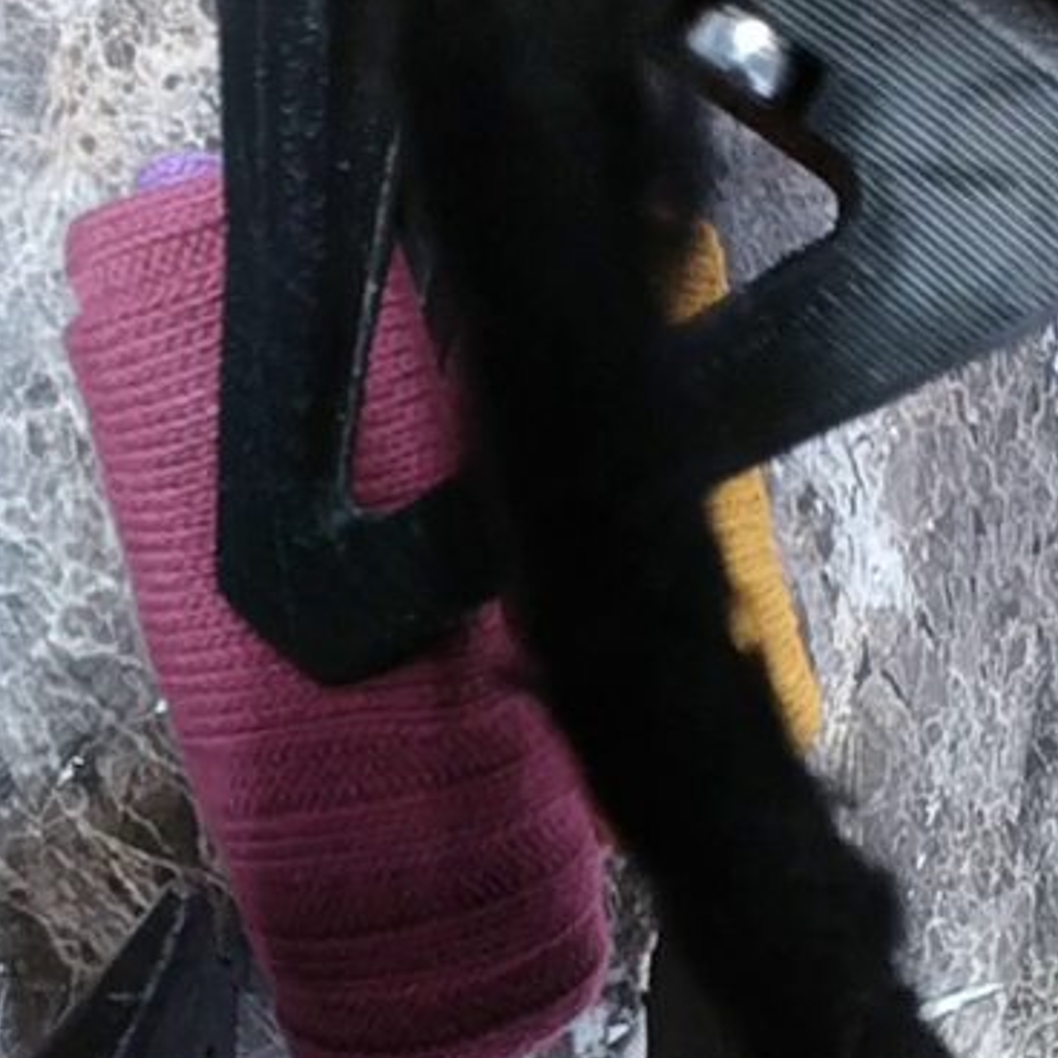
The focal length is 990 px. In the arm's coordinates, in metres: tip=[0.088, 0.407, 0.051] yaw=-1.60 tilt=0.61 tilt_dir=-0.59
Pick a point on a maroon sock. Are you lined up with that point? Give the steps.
Maroon sock: pixel (398, 820)
Spot straight below the gripper: (407, 901)
Error right in the picture ≈ 0.000 m
Error up in the picture ≈ 0.008 m
Picture right, in the arm's axes = (cos(yaw), sin(yaw)) = (cos(-1.60), sin(-1.60)) = (-0.029, -1.000)
Picture up, in the arm's axes = (-sin(yaw), cos(yaw)) = (1.000, -0.029)
Move = error right * picture right + error up * picture up = 0.000 * (-0.029, -1.000) + 0.008 * (1.000, -0.029) = (0.008, 0.000) m
Goal = tip + move = (0.088, 0.407) + (0.008, 0.000) = (0.096, 0.407) m
Distance to move = sqrt(0.008^2 + 0.000^2) = 0.008 m
Lined up (within 0.02 m)? 0.008 < 0.02, so yes
